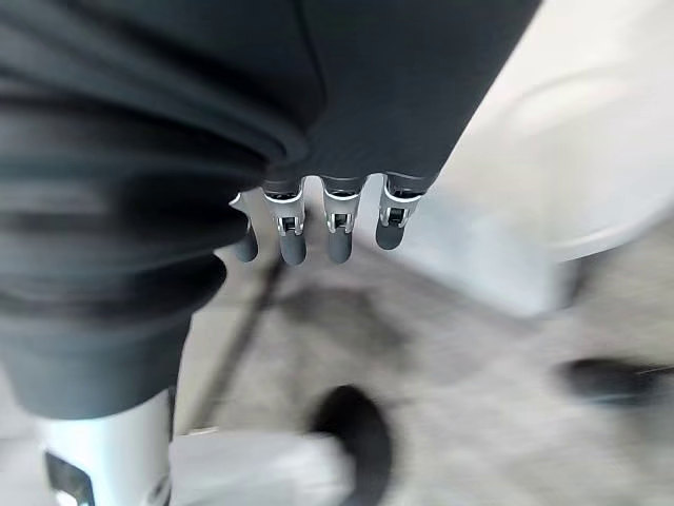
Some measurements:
Input: Please tell me the depth of point (52, 103) as seen from the camera. Answer in a sentence.
Output: It's about 0.042 m away.
Input: I want to know how far point (276, 159) is from the camera. Answer in a sentence.
Output: Its depth is about 0.074 m.
Input: what is distance between point (588, 358) and point (276, 159)
Tell me briefly.
Output: Roughly 0.661 m.
Input: For this image, determine the depth of point (146, 361). Answer in a sentence.
Output: Point (146, 361) sits about 0.065 m away.
Input: Measured from the camera, is point (588, 358) farther than point (104, 405)? Reply YES or NO.
Output: YES
Input: Find the depth of point (496, 63). Tell me briefly.
Output: Roughly 0.061 m.
Input: Let me check the distance from point (146, 361) to point (52, 103). Tell me briefly.
Output: Roughly 0.045 m.
Input: depth of point (376, 119)
Tell me briefly.
Output: Looks like 0.071 m.
